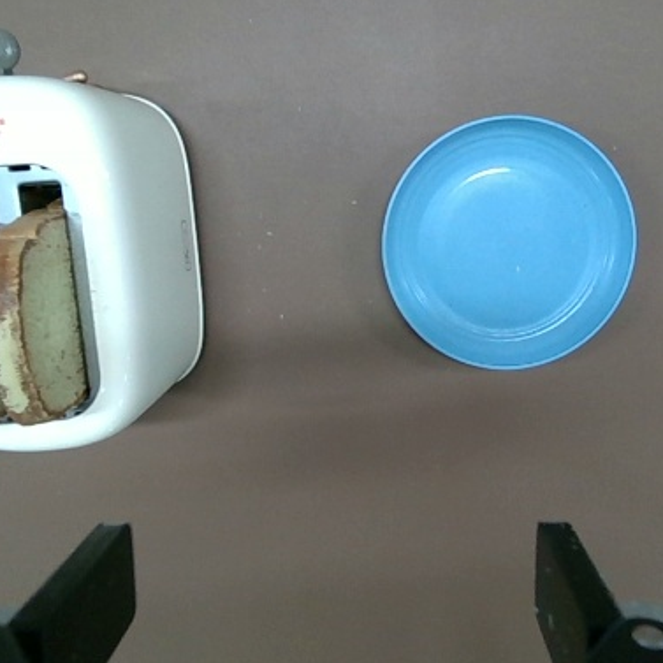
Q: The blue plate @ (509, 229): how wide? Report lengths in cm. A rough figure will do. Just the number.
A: 20
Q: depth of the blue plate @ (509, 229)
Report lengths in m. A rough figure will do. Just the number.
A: 0.55
